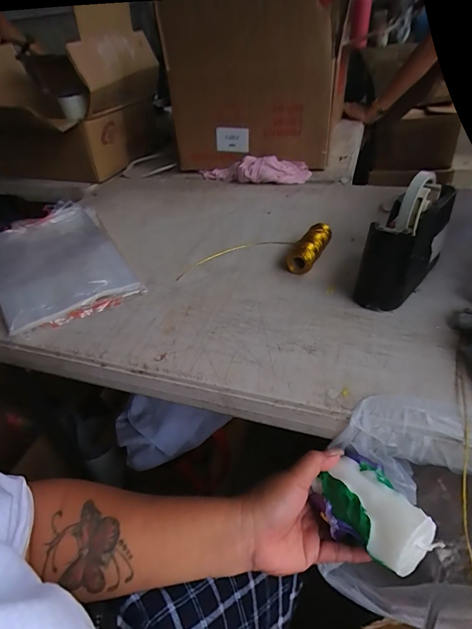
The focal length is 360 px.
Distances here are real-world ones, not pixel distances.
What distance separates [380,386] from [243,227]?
0.397 meters

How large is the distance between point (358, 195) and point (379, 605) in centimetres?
65.4

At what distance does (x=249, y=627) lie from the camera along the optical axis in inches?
14.73

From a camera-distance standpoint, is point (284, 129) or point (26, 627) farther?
point (284, 129)

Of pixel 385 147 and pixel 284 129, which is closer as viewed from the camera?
pixel 284 129

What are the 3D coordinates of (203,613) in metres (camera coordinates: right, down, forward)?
(-0.032, 0.295, 0.357)

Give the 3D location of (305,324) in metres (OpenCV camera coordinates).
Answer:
(0.083, 0.012, 0.437)

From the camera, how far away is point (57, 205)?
0.690 meters

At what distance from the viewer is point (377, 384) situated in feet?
1.189

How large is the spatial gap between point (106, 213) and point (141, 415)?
44.2 cm

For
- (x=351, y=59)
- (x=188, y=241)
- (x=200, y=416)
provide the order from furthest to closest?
1. (x=351, y=59)
2. (x=200, y=416)
3. (x=188, y=241)

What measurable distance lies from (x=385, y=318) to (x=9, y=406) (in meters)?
1.104

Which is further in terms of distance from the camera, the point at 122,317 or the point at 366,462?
the point at 122,317

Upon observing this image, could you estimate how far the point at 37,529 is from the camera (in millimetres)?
293

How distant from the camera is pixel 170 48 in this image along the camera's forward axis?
692 millimetres

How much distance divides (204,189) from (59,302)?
47.1 centimetres

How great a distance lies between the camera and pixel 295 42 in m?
0.698

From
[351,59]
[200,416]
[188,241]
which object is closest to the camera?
[188,241]

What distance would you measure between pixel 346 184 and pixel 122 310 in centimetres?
57.7

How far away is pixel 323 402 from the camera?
352mm

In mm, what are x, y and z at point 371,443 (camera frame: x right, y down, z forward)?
(130, 124, 348)

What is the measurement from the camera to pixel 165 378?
40.3cm

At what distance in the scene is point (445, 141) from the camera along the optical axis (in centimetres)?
152.5
